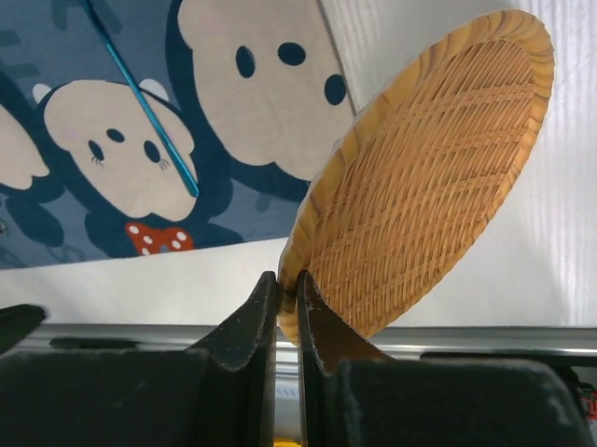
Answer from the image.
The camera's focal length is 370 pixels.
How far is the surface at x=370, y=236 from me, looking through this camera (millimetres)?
171
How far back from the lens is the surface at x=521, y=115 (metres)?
0.170
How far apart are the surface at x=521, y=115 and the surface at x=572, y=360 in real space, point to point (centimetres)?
25.4
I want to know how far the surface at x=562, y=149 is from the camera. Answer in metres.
0.207
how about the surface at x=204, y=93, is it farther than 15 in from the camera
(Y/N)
N
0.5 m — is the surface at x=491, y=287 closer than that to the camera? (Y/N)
Y
